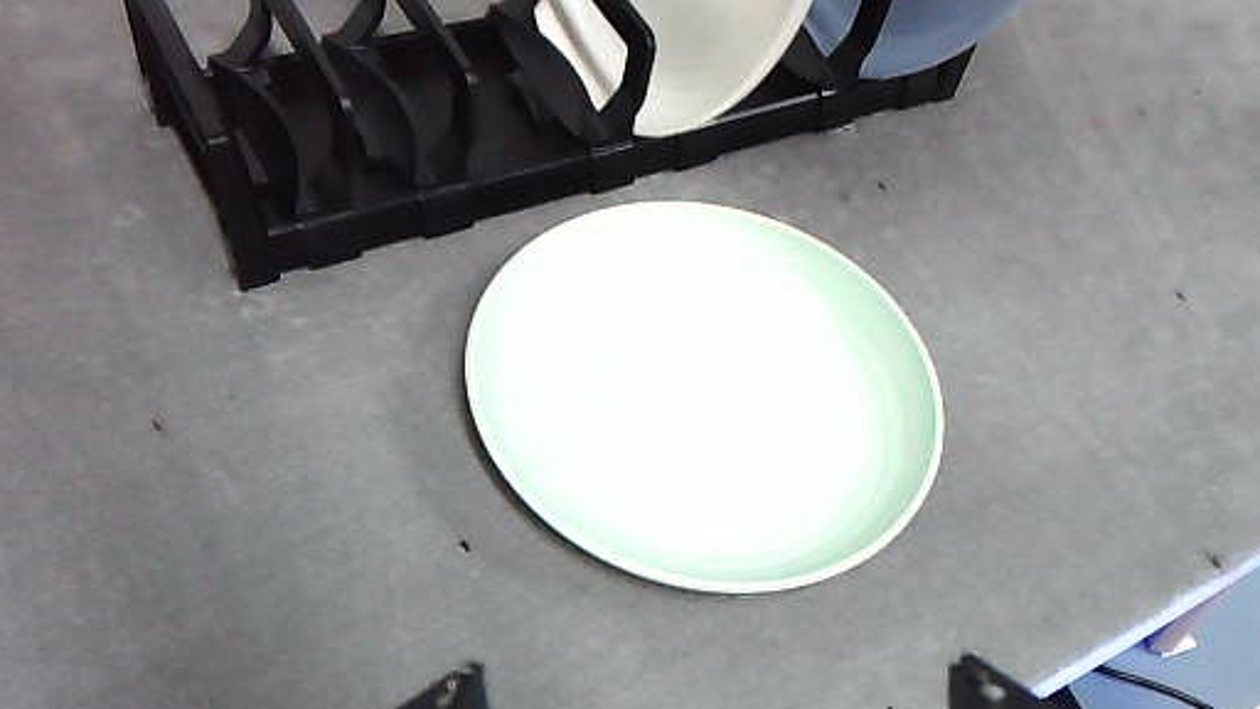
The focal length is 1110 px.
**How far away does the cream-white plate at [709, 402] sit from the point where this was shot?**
roughly 47.9 centimetres

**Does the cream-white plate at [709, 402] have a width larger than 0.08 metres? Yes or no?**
yes

